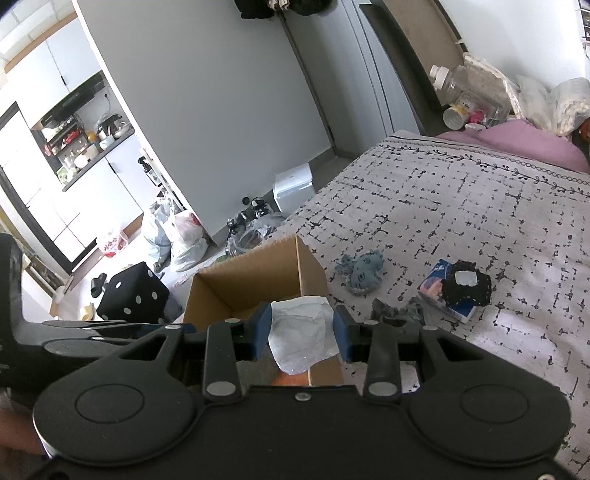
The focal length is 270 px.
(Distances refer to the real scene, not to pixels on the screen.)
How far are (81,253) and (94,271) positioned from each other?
1.931 ft

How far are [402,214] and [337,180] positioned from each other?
0.576ft

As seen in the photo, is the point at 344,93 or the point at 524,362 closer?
the point at 524,362

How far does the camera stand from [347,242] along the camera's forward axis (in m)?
0.419

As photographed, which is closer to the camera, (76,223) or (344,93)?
(344,93)

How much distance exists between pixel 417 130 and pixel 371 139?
0.311m

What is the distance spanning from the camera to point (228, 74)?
1.133m

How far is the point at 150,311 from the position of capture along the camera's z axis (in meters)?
1.092

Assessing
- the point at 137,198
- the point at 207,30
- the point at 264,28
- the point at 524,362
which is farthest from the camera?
the point at 137,198

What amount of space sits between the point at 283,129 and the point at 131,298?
1.162 meters

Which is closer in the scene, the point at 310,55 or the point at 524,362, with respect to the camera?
the point at 524,362

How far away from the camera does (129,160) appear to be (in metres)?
1.949

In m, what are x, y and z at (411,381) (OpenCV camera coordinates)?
(0.102, 0.130, 0.222)

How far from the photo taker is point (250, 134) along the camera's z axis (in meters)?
1.332

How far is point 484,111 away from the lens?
0.549 metres

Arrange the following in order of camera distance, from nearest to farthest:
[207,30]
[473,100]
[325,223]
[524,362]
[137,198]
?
[524,362] → [325,223] → [473,100] → [207,30] → [137,198]

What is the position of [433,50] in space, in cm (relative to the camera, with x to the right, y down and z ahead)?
(38.4, -56.8, 59.3)

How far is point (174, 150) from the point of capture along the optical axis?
1.138 metres

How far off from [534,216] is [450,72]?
451 millimetres

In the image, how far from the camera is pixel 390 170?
494 millimetres

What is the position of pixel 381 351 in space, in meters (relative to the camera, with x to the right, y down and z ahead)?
(0.023, 0.032, 0.074)

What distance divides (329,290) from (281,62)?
4.524ft

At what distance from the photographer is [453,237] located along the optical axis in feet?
1.115
